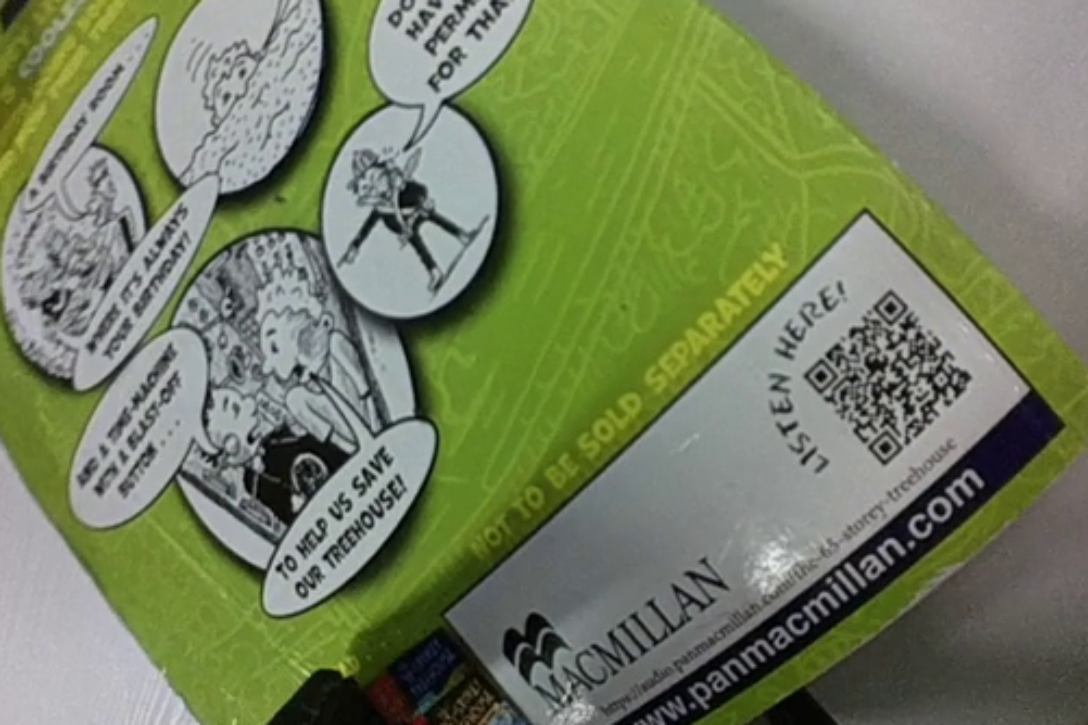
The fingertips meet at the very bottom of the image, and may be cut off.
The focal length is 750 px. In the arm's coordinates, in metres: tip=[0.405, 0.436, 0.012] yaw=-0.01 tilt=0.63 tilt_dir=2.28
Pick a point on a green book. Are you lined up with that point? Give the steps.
Green book: at (452, 335)
Going straight down, the gripper lands at: (572, 698)
Error right in the picture ≈ -0.009 m
Error up in the picture ≈ 0.051 m
Picture right, in the arm's axes = (cos(yaw), sin(yaw)) = (cos(-0.01), sin(-0.01)) = (1.000, -0.010)
Picture up, in the arm's axes = (-sin(yaw), cos(yaw)) = (0.010, 1.000)
Move = error right * picture right + error up * picture up = -0.009 * (1.000, -0.010) + 0.051 * (0.010, 1.000) = (-0.008, 0.051) m
Goal = tip + move = (0.405, 0.436) + (-0.008, 0.051) = (0.397, 0.487) m
Distance to move = sqrt((-0.008)^2 + 0.051^2) = 0.052 m
Lined up (within 0.02 m)? 0.052 >= 0.02, so no
